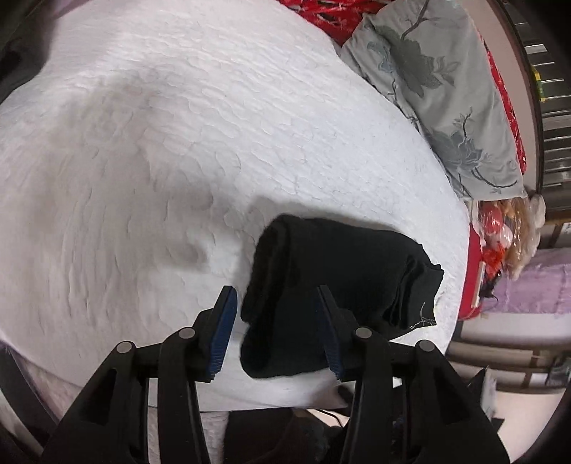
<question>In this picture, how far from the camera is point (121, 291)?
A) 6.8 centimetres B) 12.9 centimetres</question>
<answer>B)</answer>
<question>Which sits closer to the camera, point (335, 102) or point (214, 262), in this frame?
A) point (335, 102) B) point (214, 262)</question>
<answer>B)</answer>
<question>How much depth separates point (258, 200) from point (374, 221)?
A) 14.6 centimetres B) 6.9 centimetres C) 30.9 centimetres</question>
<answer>B)</answer>
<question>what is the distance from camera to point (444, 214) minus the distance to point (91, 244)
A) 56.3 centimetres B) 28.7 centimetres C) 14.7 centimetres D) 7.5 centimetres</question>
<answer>B)</answer>
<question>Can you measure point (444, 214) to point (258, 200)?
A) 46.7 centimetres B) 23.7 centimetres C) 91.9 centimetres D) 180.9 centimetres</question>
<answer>A)</answer>
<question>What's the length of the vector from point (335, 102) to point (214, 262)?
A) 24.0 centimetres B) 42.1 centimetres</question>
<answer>A)</answer>
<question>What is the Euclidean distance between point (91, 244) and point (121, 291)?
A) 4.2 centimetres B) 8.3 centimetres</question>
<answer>A)</answer>
